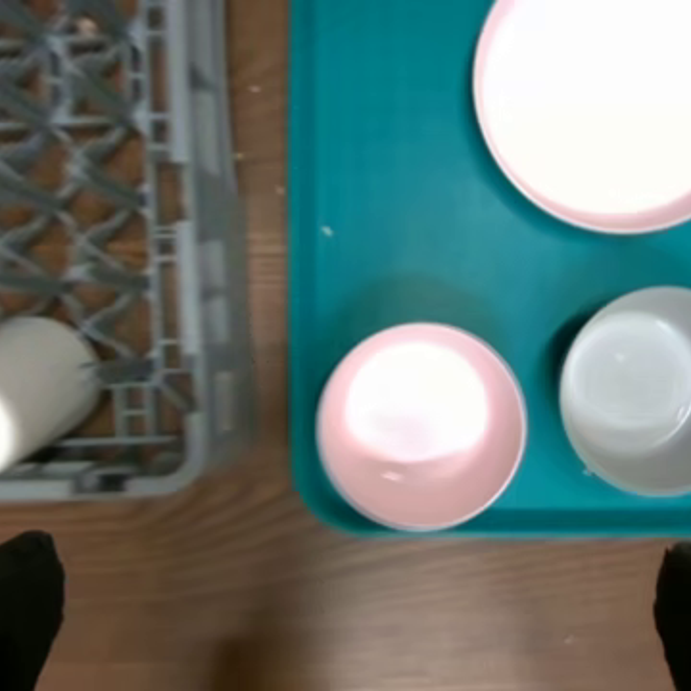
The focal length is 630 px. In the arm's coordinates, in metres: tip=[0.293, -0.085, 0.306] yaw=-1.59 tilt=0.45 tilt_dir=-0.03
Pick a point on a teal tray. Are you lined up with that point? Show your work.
Teal tray: pixel (423, 242)
Where the gripper would land: (358, 400)
Offset right in the picture ≈ 0.040 m
Offset up in the picture ≈ 0.100 m
Picture right, in the arm's axes = (cos(yaw), sin(yaw)) = (cos(-1.59), sin(-1.59)) = (-0.019, -1.000)
Picture up, in the arm's axes = (-sin(yaw), cos(yaw)) = (1.000, -0.019)
Move = offset right * picture right + offset up * picture up = 0.040 * (-0.019, -1.000) + 0.100 * (1.000, -0.019) = (0.099, -0.042) m
Target = tip + move = (0.293, -0.085) + (0.099, -0.042) = (0.392, -0.127) m
Length of the move = sqrt(0.099^2 + (-0.042)^2) = 0.108 m
Lined up (within 0.02 m)? 0.108 >= 0.02, so no
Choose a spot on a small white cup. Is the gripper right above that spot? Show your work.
Small white cup: pixel (8, 396)
Where the gripper would land: (358, 400)
Offset right in the picture ≈ -0.170 m
Offset up in the picture ≈ 0.006 m
Picture right, in the arm's axes = (cos(yaw), sin(yaw)) = (cos(-1.59), sin(-1.59)) = (-0.019, -1.000)
Picture up, in the arm's axes = (-sin(yaw), cos(yaw)) = (1.000, -0.019)
Move = offset right * picture right + offset up * picture up = -0.170 * (-0.019, -1.000) + 0.006 * (1.000, -0.019) = (0.009, 0.170) m
Target = tip + move = (0.293, -0.085) + (0.009, 0.170) = (0.302, 0.085) m
Length of the move = sqrt(0.009^2 + 0.170^2) = 0.170 m
Lined up (within 0.02 m)? 0.170 >= 0.02, so no
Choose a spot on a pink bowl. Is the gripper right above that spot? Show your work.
Pink bowl: pixel (419, 486)
Where the gripper would land: (358, 400)
Offset right in the picture ≈ 0.038 m
Offset up in the picture ≈ -0.052 m
Picture right, in the arm's axes = (cos(yaw), sin(yaw)) = (cos(-1.59), sin(-1.59)) = (-0.019, -1.000)
Picture up, in the arm's axes = (-sin(yaw), cos(yaw)) = (1.000, -0.019)
Move = offset right * picture right + offset up * picture up = 0.038 * (-0.019, -1.000) + (-0.052) * (1.000, -0.019) = (-0.053, -0.037) m
Target = tip + move = (0.293, -0.085) + (-0.053, -0.037) = (0.240, -0.122) m
Length of the move = sqrt((-0.053)^2 + (-0.037)^2) = 0.065 m
Lined up (within 0.02 m)? 0.065 >= 0.02, so no
